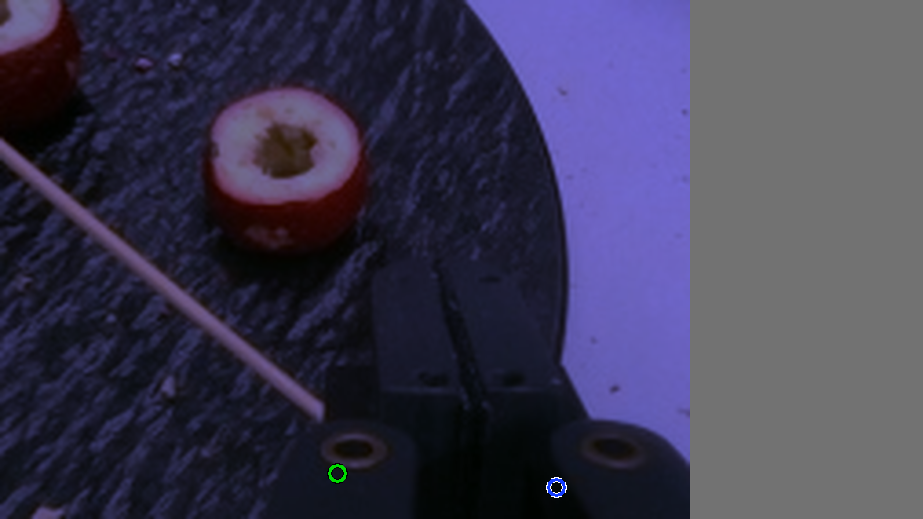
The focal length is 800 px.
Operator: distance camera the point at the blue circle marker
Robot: 6.8 centimeters.
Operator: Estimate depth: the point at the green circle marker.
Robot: 6.8 centimeters from the camera.
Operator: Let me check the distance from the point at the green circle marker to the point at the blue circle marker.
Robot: Just about 1.9 centimeters.
